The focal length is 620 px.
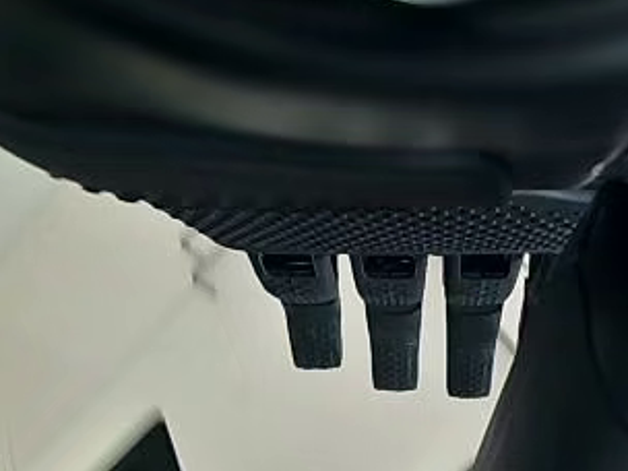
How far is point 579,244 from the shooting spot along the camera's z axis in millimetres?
61

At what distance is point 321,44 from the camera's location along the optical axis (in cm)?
5.1

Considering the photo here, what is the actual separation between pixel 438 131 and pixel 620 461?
3.6 cm

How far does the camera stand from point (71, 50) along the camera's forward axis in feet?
0.182

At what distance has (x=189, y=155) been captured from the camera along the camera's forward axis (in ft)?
0.195

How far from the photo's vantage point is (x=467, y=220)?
0.251 feet

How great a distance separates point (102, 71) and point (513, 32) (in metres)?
0.031

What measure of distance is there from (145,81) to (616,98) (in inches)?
1.43

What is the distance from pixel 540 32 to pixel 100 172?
0.135ft

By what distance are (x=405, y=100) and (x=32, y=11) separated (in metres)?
0.027

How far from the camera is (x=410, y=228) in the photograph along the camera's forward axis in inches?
3.36

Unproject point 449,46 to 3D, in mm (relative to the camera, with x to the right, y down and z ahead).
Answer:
(10, -14, 49)

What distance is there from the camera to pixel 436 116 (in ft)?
0.170

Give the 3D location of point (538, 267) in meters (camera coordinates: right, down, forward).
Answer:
(0.030, 0.004, 0.080)

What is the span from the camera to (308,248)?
0.322ft

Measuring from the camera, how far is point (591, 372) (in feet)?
0.184

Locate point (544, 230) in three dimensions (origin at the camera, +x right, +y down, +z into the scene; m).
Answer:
(0.028, -0.001, 0.073)
